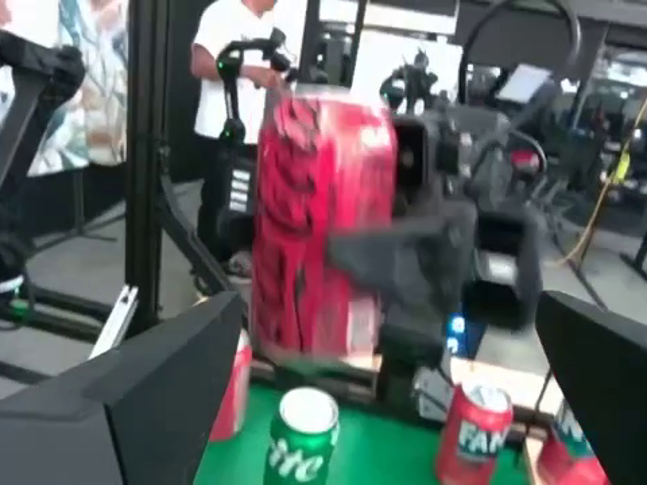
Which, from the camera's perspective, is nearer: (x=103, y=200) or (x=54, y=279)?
(x=54, y=279)

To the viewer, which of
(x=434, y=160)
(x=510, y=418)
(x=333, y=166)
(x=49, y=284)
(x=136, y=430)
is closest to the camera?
(x=136, y=430)

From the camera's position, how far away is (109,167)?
9.515 feet

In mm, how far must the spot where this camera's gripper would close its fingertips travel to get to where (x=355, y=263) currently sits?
69

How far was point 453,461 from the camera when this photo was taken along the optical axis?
0.463 metres

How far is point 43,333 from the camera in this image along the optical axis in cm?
66.1

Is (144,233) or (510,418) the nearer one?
(510,418)

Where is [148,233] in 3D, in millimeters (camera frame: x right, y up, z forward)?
(-218, 11, 565)

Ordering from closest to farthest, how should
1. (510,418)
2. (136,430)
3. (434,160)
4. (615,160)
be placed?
(136,430) → (434,160) → (510,418) → (615,160)

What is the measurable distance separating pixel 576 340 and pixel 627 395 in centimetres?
1.6

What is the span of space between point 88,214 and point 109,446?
10.414ft

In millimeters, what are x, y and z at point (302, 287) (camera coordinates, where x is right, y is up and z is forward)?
(-9, -20, 194)

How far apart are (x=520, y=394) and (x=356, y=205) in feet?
1.991

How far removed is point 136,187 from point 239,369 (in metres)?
0.252

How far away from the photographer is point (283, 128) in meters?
0.189

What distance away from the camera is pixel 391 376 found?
581 millimetres

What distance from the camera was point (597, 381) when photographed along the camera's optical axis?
82mm

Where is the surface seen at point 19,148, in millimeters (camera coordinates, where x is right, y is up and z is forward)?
(-434, 134, 653)

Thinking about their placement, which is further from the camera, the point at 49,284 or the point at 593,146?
the point at 593,146

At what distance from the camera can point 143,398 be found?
0.220ft

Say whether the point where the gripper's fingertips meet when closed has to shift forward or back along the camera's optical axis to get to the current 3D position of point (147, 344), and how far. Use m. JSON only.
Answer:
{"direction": "back", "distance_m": 0.031}

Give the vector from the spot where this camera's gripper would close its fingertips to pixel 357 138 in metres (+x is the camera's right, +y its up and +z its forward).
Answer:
(-0.004, 0.062, 0.076)

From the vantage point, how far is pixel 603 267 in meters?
3.547

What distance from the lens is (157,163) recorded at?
53.2 cm

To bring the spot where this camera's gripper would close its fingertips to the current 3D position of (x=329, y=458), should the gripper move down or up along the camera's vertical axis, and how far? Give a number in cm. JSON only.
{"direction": "down", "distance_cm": 17.8}

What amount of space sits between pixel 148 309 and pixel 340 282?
1.572ft

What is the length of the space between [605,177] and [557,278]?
3.422 ft
